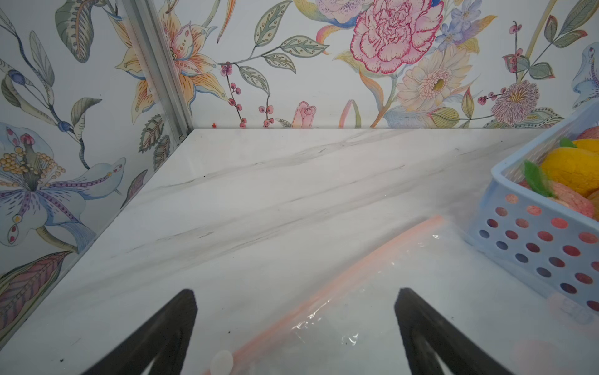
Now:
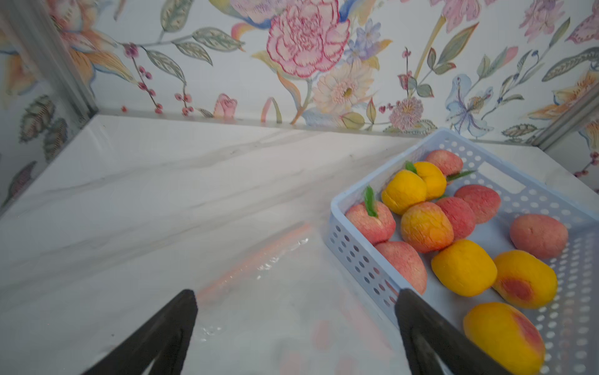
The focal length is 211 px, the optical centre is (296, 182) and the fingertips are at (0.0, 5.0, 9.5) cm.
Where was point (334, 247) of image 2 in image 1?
[487, 242]
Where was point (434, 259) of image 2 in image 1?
out of view
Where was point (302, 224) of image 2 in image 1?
[427, 218]
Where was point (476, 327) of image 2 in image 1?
out of view
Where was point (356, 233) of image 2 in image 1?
[559, 205]
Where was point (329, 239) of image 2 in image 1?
[478, 232]
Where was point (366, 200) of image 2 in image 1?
[530, 178]
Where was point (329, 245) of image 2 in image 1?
[475, 241]
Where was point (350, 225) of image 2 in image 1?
[542, 198]
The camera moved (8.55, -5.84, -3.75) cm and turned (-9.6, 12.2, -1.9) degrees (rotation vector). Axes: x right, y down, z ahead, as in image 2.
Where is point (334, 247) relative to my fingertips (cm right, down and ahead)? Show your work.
Same point in image 1: (487, 242)
Lens distortion: small
Without the rotation = (487, 242) rotated by (9.6, -12.2, 1.9) degrees = (412, 204)
Parallax in x = 412 - 334 = 78 px
Pixels from centre = 412 - 296 = 116 px
Depth = (focal length · move right - pixels from centre · move ahead) / parallax = (211 · 8.55 - 116 · (-3.75)) / 78 = (1804.05 - (-435)) / 78 = 2239.05 / 78 = 28.7 cm
Right of the camera ≈ 5.2 cm
Down from the camera ≈ 8.2 cm
Offset = (right, down, depth) - fingertips = (5.2, 8.2, 28.7) - (0.0, 5.0, 9.5) = (5.2, 3.2, 19.2) cm
Between the fingers? no
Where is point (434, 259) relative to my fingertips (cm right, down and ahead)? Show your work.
Same point in image 1: out of view, so can't triangulate
Depth ≈ 27.9 cm
Right of the camera ≈ 18.4 cm
Down from the camera ≈ 9.5 cm
Offset = (right, down, depth) - fingertips = (18.4, 9.5, 27.9) - (0.0, 5.0, 9.5) = (18.4, 4.5, 18.4) cm
Between the fingers? no
